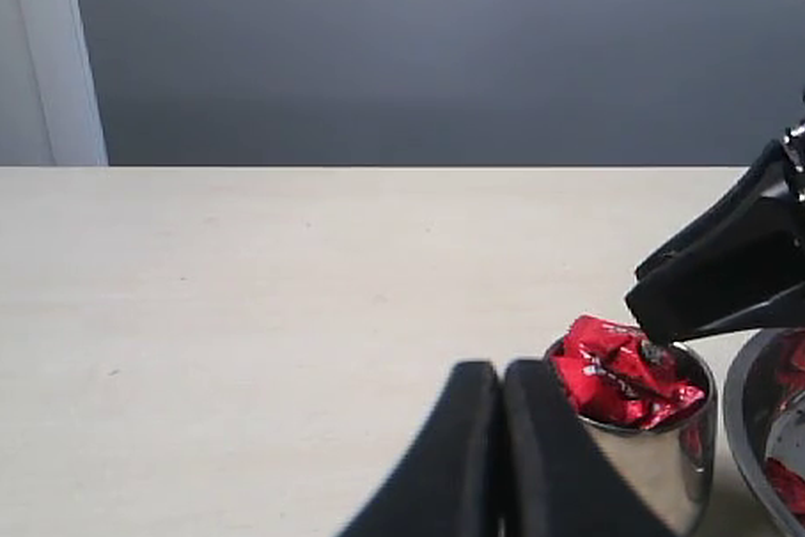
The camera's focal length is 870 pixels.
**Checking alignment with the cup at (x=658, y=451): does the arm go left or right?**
The answer is right.

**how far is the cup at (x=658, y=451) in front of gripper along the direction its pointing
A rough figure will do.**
About 18 cm.

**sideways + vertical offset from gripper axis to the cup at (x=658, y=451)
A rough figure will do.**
Go 6 cm to the right and 14 cm down.

